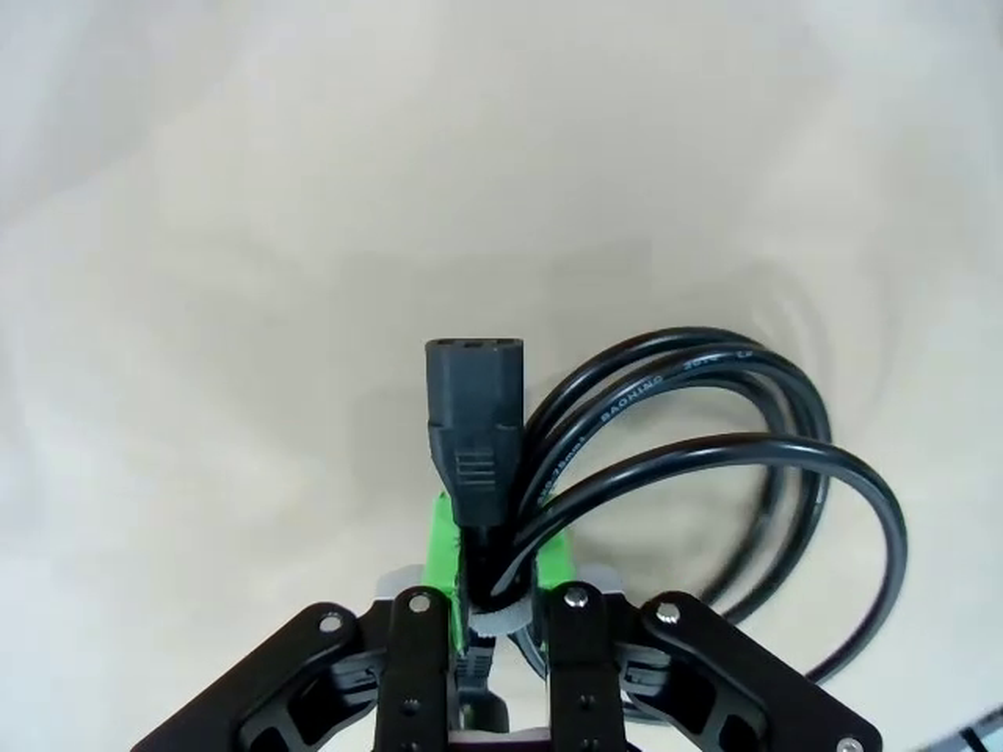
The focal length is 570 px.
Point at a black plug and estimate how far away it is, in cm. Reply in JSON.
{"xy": [470, 406], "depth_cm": 12.4}
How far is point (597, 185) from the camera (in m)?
0.155
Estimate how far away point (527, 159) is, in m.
0.151
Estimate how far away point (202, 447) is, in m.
0.174
